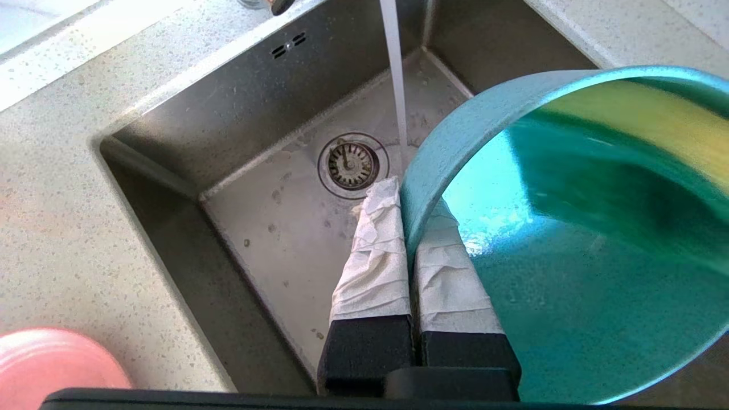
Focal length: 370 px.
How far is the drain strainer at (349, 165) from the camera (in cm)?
61.1
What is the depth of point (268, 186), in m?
0.594
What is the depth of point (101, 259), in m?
0.348
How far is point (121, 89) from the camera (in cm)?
40.7
